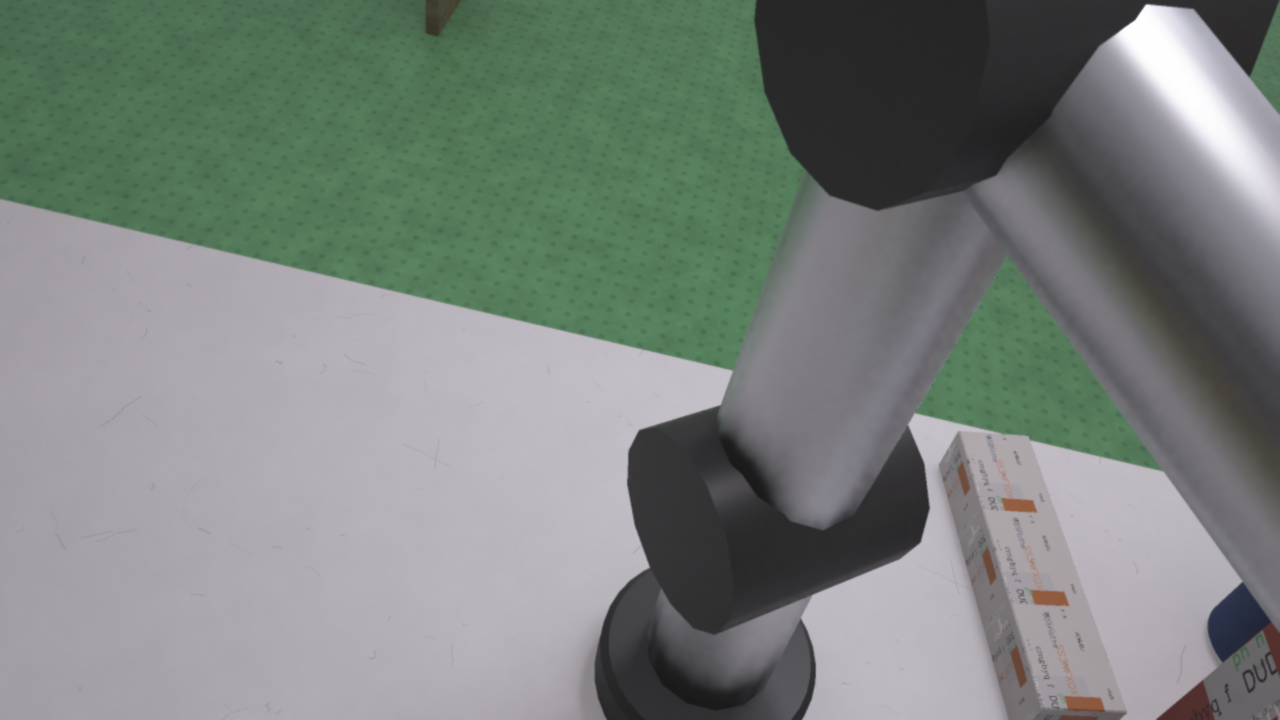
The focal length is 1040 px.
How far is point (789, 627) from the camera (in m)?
0.47
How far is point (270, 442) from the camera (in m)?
0.62
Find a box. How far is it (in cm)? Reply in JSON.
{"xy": [1026, 583], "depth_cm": 58.9}
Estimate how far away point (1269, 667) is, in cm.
48.5
